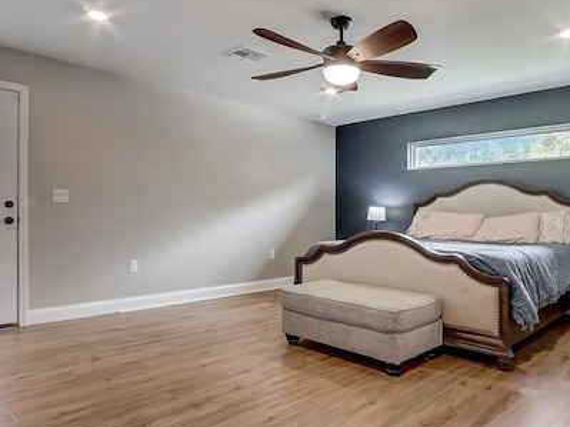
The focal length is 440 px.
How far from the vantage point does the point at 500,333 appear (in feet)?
8.94

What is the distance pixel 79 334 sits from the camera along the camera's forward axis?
3.88m

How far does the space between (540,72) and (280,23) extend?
2595 millimetres

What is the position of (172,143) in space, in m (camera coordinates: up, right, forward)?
(0.78, -1.23, 5.08)

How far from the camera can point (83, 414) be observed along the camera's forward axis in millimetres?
2365

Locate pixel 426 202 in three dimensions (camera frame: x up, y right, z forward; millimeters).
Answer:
(148, 1848, 5476)

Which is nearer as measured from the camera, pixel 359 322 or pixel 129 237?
pixel 359 322

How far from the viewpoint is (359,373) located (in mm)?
2766

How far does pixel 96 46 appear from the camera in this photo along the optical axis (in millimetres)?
3914

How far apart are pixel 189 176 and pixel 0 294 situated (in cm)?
207

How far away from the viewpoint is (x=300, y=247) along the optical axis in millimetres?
6371

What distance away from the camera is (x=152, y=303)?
16.2ft

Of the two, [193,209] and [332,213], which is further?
[332,213]

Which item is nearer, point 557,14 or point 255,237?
point 557,14

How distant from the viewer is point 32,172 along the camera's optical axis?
167 inches

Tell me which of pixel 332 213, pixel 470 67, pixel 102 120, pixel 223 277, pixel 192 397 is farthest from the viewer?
pixel 332 213

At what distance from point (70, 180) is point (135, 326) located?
1.52 m

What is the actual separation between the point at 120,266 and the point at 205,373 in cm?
225

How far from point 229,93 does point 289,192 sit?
5.35 ft

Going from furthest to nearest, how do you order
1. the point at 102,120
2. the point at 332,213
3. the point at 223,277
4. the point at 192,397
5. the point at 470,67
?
1. the point at 332,213
2. the point at 223,277
3. the point at 102,120
4. the point at 470,67
5. the point at 192,397

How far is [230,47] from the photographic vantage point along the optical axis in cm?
376

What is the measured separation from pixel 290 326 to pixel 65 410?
60.2 inches

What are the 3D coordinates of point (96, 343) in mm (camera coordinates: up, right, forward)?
(-1013, -1440, 3622)
